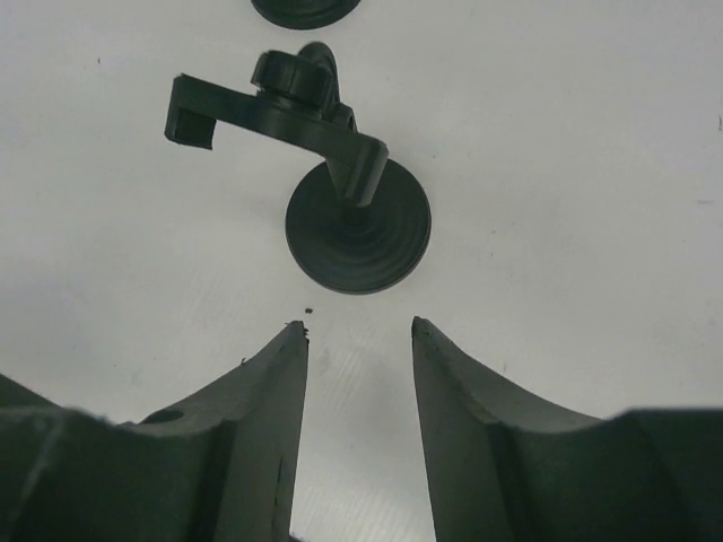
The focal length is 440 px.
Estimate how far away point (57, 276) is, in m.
0.356
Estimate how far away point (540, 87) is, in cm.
36.2
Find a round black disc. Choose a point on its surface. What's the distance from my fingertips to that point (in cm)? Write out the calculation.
Where the fingertips would meet: pixel (358, 329), depth ≈ 14.9 cm
Round black disc: pixel (357, 251), depth ≈ 32.6 cm
Forward = object depth − fingertip depth = 32.6 − 14.9 = 17.7 cm
Right of the fingertips ≈ -0.3 cm
Down from the fingertips ≈ -3.7 cm
Distance = √(forward² + right² + down²) = √(17.7² + (-0.3)² + (-3.7)²) = 18.1 cm
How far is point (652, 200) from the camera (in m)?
0.335
